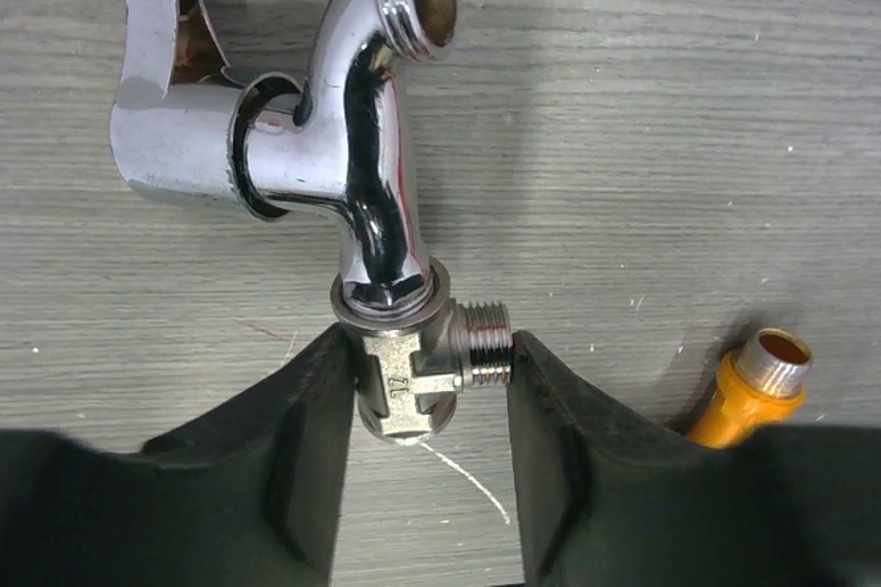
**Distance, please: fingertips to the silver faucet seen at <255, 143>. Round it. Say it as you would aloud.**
three inches

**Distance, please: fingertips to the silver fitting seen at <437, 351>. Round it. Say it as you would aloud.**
one inch

